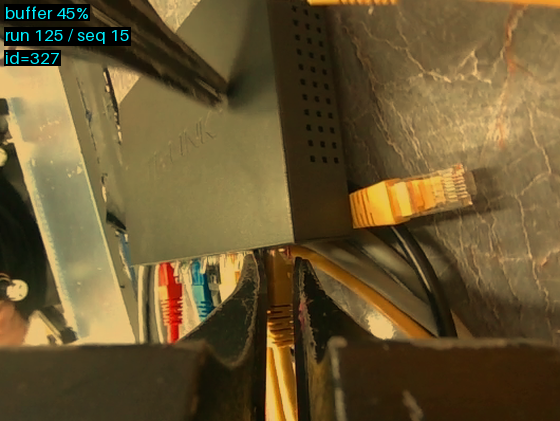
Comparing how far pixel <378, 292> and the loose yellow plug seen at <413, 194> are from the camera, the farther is pixel <378, 292>.
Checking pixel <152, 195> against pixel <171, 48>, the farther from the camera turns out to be pixel <152, 195>.
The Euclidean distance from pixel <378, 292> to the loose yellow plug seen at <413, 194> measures 4.5 centimeters.
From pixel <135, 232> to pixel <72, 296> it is 53.2 centimeters.
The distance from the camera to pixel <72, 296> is 68.5 centimeters.
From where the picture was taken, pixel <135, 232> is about 24.0 centimeters away.
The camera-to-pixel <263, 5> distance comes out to 13.3 centimeters.
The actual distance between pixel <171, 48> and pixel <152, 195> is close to 10.6 centimeters.
